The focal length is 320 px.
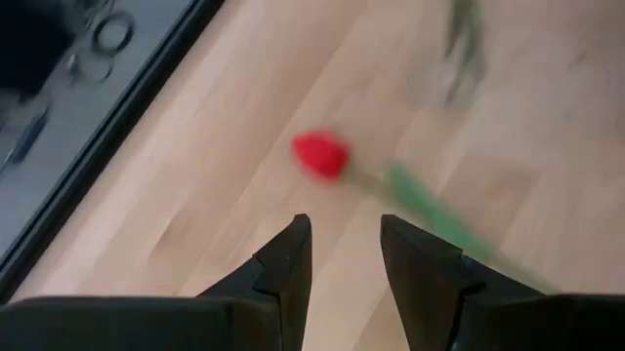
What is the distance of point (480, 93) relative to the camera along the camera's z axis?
0.24m

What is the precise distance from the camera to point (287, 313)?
2.59 inches

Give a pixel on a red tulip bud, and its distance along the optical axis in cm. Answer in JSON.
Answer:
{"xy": [319, 154], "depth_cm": 26.3}

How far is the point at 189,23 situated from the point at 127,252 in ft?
0.81

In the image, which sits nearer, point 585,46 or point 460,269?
point 460,269

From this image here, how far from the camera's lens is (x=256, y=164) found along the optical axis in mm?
279

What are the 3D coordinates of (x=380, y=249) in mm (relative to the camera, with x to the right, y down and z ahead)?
(47, 51, 228)

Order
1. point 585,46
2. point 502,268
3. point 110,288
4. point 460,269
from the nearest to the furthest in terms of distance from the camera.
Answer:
point 460,269, point 502,268, point 585,46, point 110,288

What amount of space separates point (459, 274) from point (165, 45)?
0.37 metres

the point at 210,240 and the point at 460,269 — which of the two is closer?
the point at 460,269

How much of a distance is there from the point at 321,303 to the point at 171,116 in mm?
240

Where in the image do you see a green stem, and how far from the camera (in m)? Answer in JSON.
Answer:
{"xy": [430, 209], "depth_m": 0.227}

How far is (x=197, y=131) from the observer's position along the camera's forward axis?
0.31 m

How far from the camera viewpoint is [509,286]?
6.0 centimetres

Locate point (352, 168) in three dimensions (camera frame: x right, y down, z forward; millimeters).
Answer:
(29, -9, 253)

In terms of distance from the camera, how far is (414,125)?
0.25 m

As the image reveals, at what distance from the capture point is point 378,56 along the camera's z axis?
0.911ft

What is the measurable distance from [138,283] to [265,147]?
6.47 inches

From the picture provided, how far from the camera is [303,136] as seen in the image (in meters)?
0.28
